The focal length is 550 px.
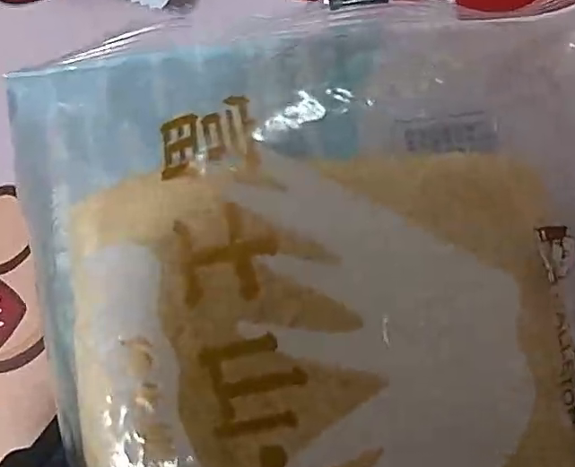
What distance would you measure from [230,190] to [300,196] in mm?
11

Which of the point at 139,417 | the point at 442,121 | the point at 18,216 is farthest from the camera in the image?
the point at 18,216

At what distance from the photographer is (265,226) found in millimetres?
81

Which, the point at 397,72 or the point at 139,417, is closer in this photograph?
the point at 139,417

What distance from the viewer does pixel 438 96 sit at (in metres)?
0.10

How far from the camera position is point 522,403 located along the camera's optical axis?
81 millimetres

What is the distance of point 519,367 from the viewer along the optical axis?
3.24 inches

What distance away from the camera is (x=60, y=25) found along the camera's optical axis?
0.14 meters

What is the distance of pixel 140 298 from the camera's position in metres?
0.08

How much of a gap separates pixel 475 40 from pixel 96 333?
0.09 meters

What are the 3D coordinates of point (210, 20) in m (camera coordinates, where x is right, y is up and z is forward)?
(-0.022, 0.057, 0.140)

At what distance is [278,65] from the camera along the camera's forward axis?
92mm

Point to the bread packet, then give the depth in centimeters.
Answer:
(324, 347), 7.8 centimeters

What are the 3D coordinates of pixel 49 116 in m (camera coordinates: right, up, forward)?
(-0.044, 0.021, 0.092)

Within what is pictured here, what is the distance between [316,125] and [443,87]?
0.03m

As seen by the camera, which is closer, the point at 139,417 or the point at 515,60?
the point at 139,417

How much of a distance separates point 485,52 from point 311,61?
0.04m

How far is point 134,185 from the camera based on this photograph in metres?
0.08
